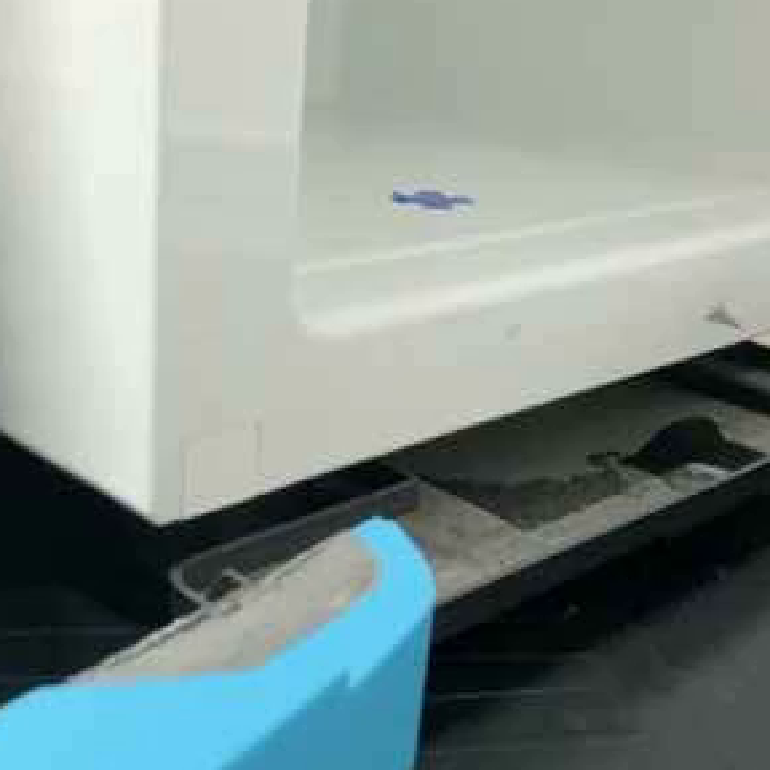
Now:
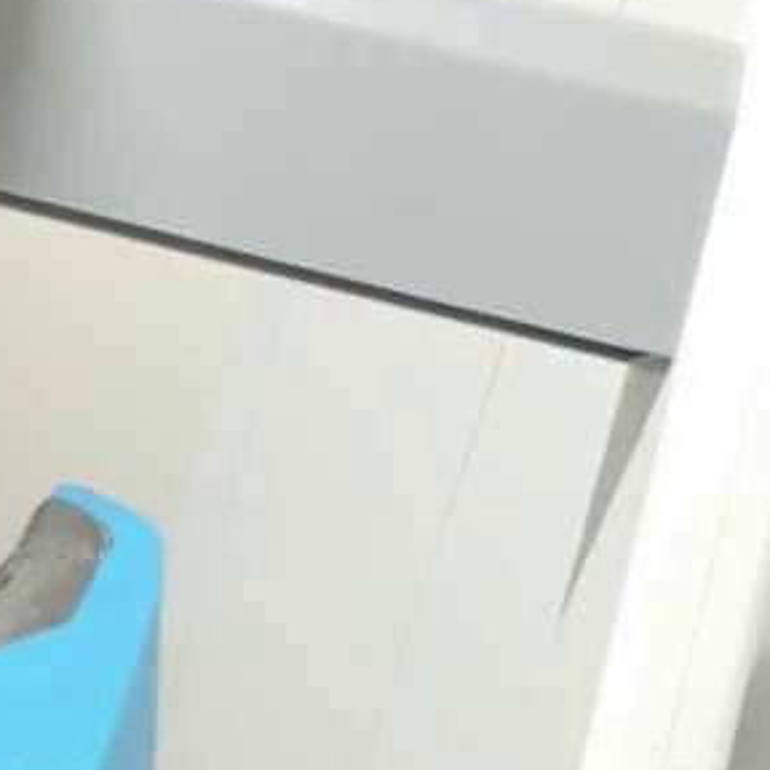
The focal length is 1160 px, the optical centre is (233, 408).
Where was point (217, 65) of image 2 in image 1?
out of view
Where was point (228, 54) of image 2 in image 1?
out of view
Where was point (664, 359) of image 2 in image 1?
out of view
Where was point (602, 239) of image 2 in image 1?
out of view
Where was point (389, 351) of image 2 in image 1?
out of view
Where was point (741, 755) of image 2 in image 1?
out of view
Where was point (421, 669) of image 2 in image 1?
out of view
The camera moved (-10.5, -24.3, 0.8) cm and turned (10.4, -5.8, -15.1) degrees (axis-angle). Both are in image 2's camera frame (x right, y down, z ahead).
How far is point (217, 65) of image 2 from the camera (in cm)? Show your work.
Match in image 1: out of view, so can't triangulate
Estimated depth ~ 17.9 cm
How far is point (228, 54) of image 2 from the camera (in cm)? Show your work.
Match in image 1: out of view, so can't triangulate
Estimated depth ~ 17.8 cm
